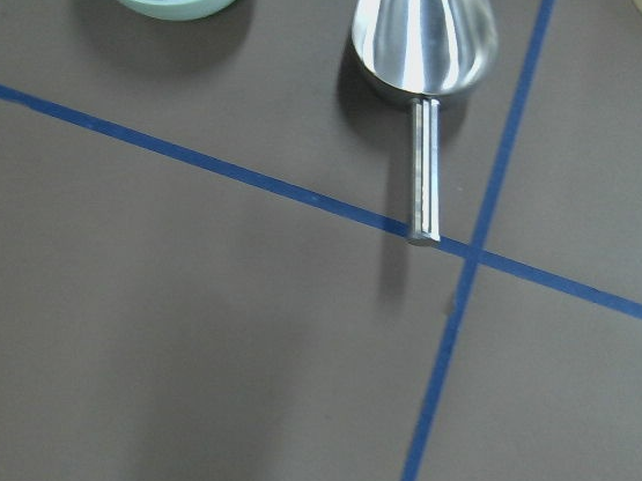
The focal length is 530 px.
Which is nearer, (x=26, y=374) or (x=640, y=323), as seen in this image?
(x=26, y=374)

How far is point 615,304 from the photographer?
378mm

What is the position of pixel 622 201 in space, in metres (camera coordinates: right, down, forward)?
(0.216, -0.028, 0.390)

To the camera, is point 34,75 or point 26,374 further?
point 34,75

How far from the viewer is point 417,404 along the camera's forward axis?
1.186ft

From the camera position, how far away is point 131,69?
38.7cm

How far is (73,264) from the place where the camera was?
36.4cm

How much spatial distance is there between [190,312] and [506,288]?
0.719 ft

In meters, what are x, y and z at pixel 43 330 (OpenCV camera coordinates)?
(-0.188, 0.061, 0.356)

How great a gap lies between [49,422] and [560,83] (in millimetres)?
432

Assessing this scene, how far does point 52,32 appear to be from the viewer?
1.274 ft

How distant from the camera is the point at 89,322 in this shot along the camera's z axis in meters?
0.36

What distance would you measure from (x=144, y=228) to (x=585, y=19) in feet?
1.19

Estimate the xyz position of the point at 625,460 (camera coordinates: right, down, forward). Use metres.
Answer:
(0.204, 0.148, 0.363)

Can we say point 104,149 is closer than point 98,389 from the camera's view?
No

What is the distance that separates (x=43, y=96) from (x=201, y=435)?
10.43 inches

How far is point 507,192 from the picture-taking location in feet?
1.27

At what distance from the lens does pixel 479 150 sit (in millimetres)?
391

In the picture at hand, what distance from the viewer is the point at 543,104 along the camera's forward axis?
399mm

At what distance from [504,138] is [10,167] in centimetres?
35.4

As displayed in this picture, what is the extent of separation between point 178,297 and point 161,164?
0.10 meters
